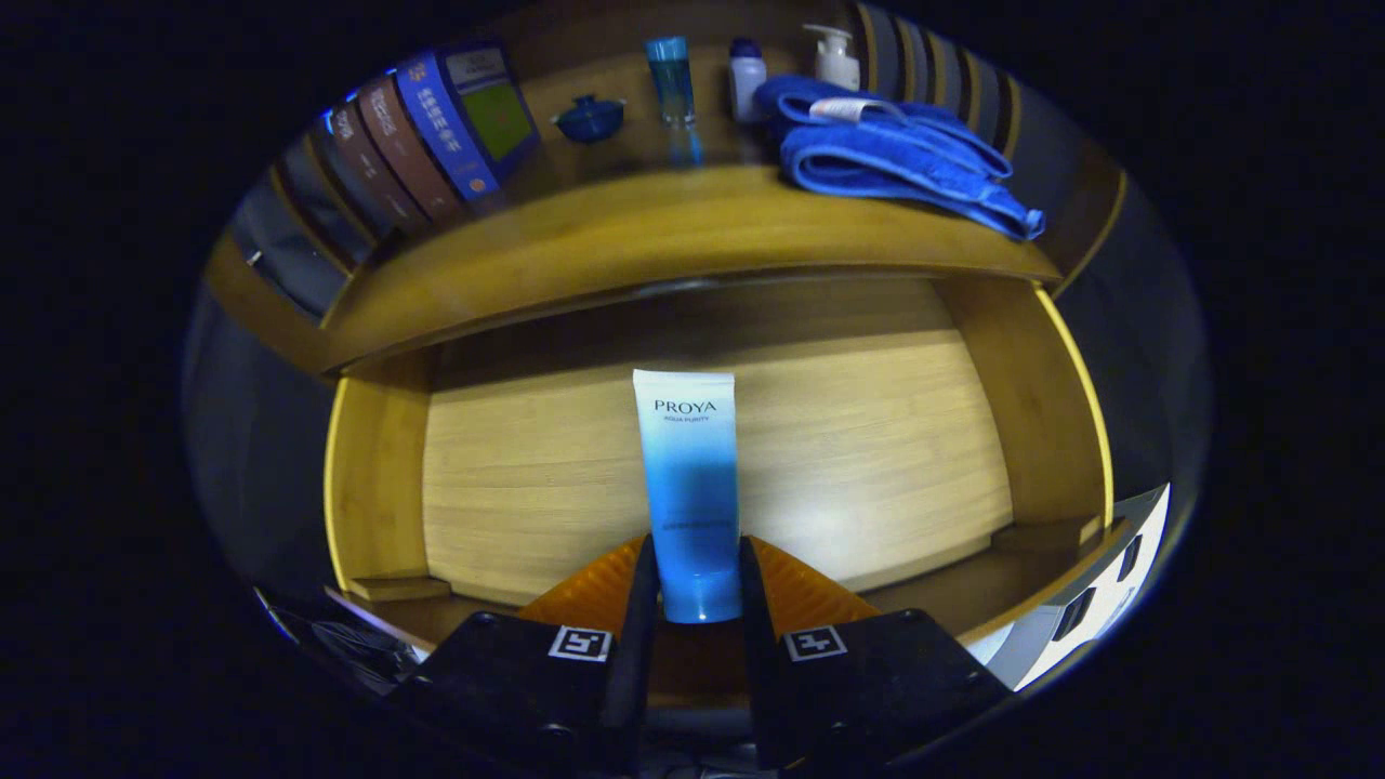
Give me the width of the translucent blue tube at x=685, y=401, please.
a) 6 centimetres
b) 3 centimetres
b) 3 centimetres
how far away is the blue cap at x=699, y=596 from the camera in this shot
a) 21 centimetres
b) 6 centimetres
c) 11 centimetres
c) 11 centimetres
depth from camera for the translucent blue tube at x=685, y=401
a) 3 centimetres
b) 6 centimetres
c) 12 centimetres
c) 12 centimetres
